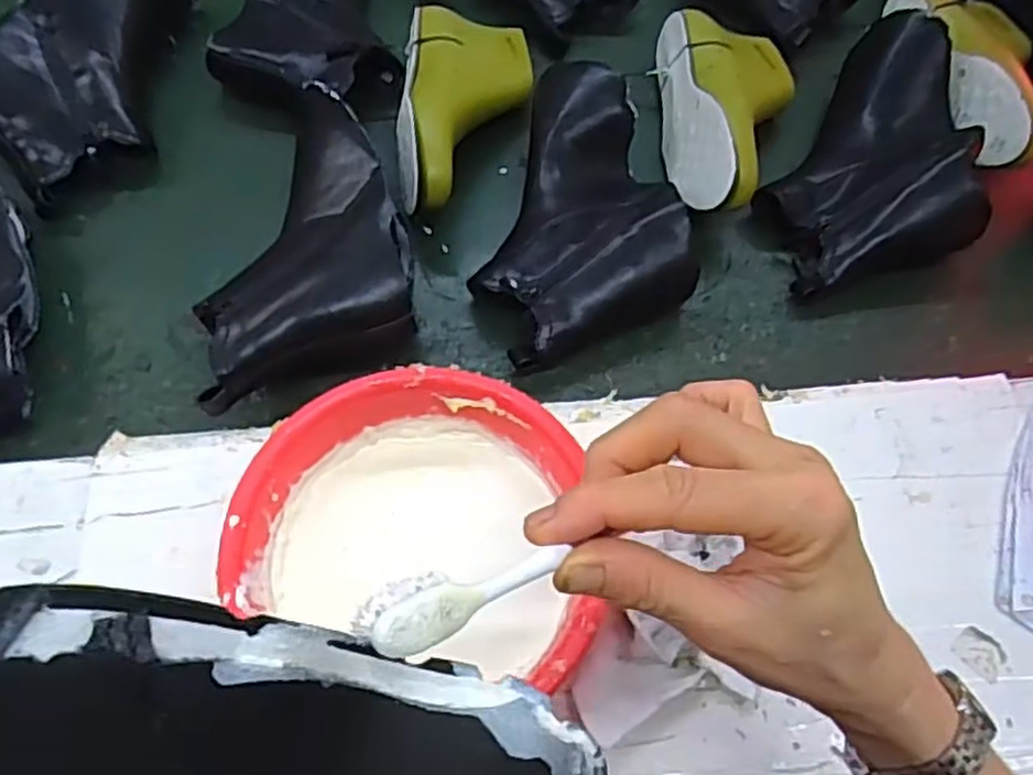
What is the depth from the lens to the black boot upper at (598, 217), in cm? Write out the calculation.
Opposite edges: (543, 73), (660, 316)
Actual span across the line of sight ≈ 20.6 cm
Apparent span = sqrt((660 - 543)^2 + (316 - 73)^2) = 270 px
Focal length ≈ 790 px
Distance = focal length * actual span / apparent span = 790 * 20.6 / 270 = 60.3 cm
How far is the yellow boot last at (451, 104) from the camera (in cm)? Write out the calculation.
Opposite edges: (439, 5), (411, 214)
Actual span across the line of sight ≈ 17.3 cm
Apparent span = sqrt((439 - 411)^2 + (214 - 5)^2) = 211 px
Distance = focal length * actual span / apparent span = 790 * 17.3 / 211 = 64.8 cm
